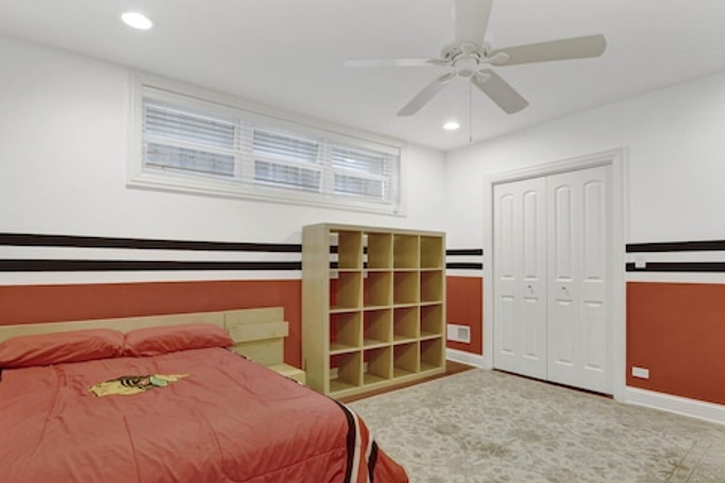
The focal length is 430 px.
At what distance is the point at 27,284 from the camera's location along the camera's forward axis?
2929mm

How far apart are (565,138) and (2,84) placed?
14.8ft

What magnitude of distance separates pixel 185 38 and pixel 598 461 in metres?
3.76

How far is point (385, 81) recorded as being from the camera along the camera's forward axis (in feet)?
11.3

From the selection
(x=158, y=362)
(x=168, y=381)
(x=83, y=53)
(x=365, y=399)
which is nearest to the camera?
(x=168, y=381)

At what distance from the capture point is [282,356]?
391cm

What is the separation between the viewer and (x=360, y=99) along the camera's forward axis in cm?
385

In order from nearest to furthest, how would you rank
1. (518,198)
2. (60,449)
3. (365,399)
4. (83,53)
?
(60,449) → (83,53) → (365,399) → (518,198)

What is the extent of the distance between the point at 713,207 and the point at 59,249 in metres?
4.80

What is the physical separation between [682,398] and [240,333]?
3.60 m

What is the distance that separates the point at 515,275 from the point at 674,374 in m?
1.67

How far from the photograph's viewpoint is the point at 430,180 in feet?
17.4

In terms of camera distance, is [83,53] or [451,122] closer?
[83,53]

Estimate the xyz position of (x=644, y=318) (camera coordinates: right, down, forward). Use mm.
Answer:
(2400, 658, 3552)

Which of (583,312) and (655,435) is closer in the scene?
(655,435)

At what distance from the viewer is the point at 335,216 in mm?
4456

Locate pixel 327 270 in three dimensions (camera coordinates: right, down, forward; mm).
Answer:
(-294, 260, 3756)

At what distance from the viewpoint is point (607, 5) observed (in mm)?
2436

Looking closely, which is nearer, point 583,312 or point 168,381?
point 168,381

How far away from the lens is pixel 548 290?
14.1 feet

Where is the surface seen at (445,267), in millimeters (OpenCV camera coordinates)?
(923, 296, 4728)

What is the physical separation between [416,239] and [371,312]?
0.91 meters

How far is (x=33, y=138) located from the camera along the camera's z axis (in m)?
3.00
